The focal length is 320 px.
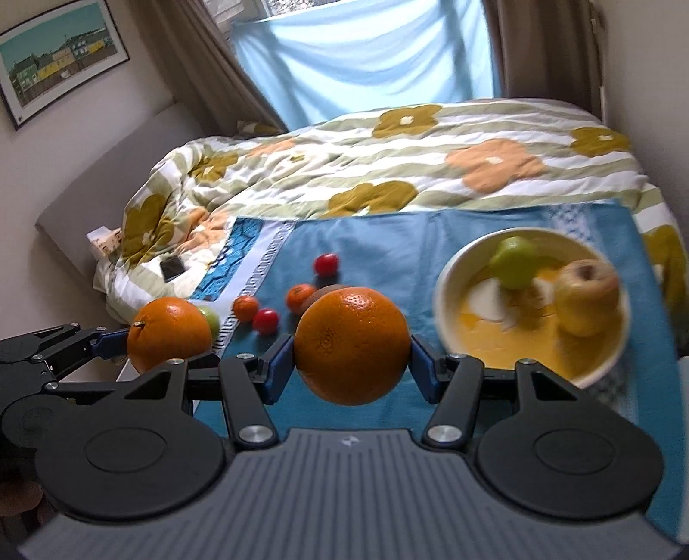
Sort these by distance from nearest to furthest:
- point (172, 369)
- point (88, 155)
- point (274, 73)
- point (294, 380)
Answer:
point (172, 369)
point (294, 380)
point (88, 155)
point (274, 73)

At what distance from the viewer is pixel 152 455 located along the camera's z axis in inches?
1.69

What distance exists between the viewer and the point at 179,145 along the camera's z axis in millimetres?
1480

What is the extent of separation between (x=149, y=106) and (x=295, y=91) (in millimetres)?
837

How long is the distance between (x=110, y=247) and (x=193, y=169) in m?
0.492

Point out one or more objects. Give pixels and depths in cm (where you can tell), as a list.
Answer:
- bowl [443, 301]: 29.7 cm
- green apple [514, 262]: 28.7 cm
- mostly hidden kiwi [321, 292]
- yellow apple [585, 301]: 21.3 cm

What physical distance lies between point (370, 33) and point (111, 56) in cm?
134.9

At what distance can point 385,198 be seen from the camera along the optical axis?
83.5 cm

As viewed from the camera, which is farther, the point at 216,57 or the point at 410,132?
the point at 216,57

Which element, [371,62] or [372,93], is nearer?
[371,62]

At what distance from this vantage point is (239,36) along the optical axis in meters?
1.359

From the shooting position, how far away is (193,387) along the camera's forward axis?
0.083m

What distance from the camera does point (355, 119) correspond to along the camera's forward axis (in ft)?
4.192

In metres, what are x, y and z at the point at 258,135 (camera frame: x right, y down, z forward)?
(-0.511, -0.730, 1.670)

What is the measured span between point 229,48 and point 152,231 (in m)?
1.096

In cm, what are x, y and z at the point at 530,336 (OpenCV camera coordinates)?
(17.4, 6.8, 26.7)

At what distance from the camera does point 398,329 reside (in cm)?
12.2

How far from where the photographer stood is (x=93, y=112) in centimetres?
104.5
